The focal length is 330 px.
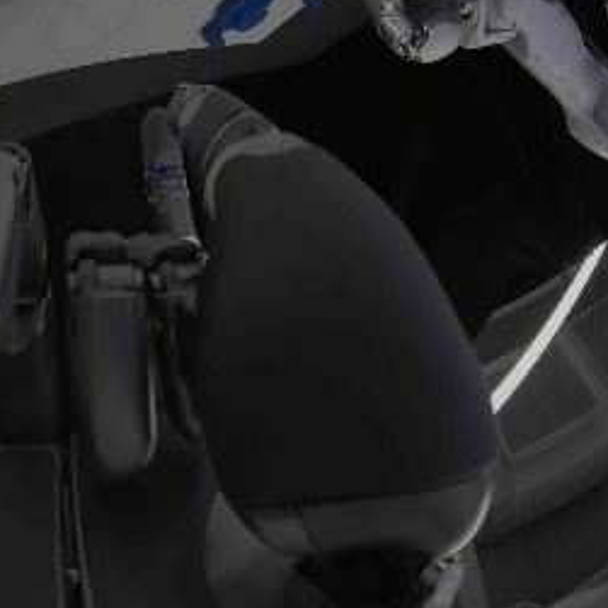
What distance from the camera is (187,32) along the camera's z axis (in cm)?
24.0

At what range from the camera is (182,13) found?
0.661 ft

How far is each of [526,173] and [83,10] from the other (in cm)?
137.4

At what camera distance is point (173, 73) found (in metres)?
0.323

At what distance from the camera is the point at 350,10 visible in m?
0.518

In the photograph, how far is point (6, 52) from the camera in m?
0.105

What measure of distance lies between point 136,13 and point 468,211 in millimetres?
1082

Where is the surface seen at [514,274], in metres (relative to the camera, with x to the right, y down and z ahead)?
(0.831, -0.046, 1.165)

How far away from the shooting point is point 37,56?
0.131 metres

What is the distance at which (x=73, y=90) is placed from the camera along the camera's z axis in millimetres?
206

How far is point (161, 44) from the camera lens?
0.230 meters

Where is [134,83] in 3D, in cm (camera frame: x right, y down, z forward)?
(-17.9, -18.5, 27.7)

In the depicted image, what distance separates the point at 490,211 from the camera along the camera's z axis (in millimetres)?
1029

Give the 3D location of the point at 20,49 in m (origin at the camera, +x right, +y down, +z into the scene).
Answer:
(-0.166, -0.112, 0.113)
